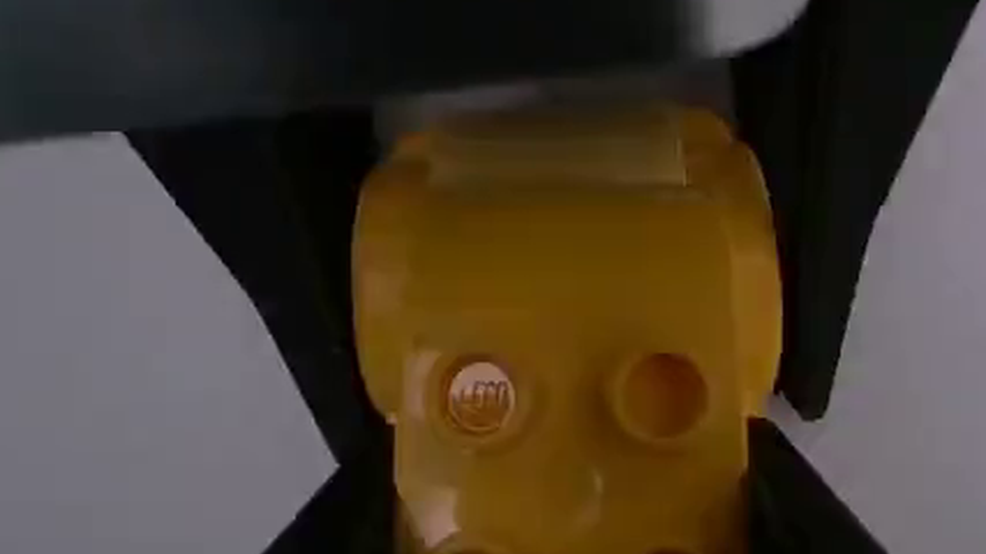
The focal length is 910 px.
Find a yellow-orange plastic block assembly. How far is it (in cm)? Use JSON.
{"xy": [564, 275], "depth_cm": 8.0}
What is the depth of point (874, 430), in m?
0.138
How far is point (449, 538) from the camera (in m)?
0.076
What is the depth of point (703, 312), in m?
0.079
